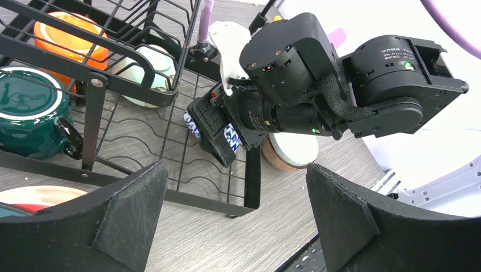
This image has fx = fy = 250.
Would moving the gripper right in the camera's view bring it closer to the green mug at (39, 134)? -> No
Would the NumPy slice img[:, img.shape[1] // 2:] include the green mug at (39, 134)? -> No
